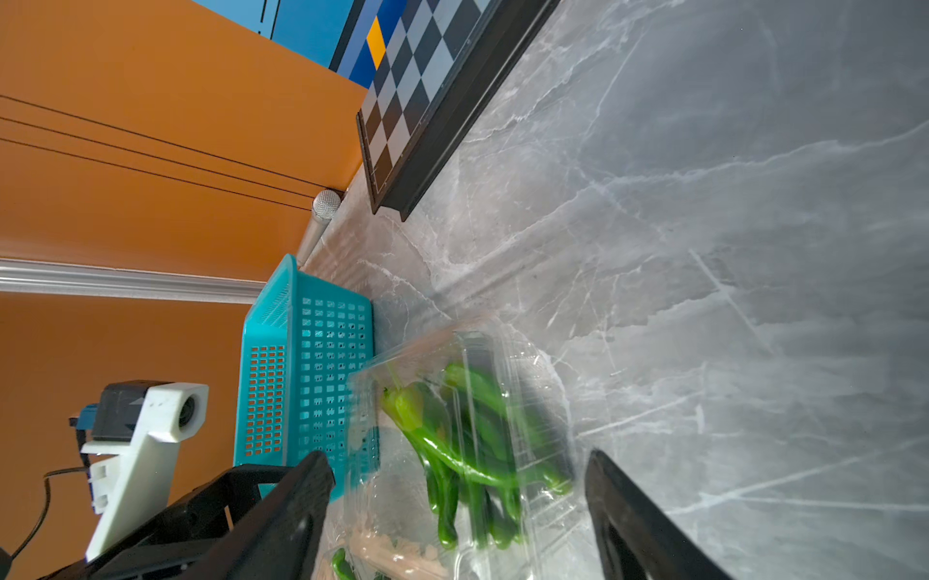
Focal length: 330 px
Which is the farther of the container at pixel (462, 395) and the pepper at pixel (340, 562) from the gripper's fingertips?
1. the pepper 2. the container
1
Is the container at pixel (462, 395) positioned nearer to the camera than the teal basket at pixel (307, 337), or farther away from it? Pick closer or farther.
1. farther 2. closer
2
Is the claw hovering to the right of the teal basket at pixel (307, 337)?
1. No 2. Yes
2
